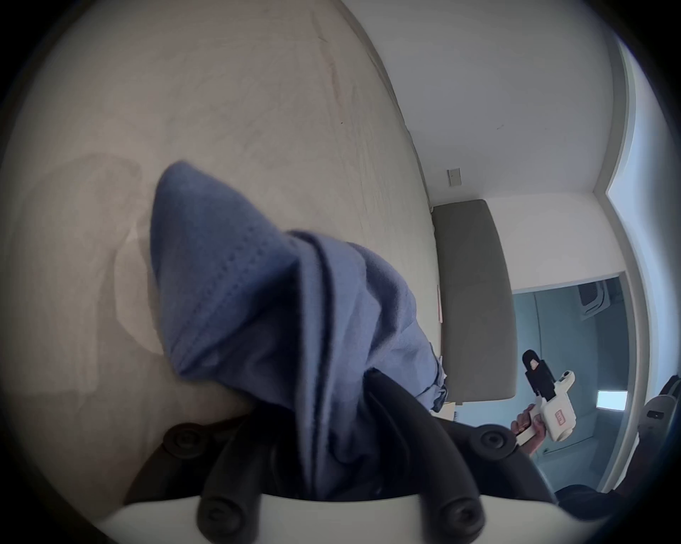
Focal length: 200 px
Using depth, how far is the spot at <489, 186> from the spot at <434, 179>?
0.490 meters
Along the viewing direction, how far away is the spot at <489, 134>?
0.864 meters
Determine the distance from the spot at <503, 220> to the spot at <405, 119>.
1.066 meters
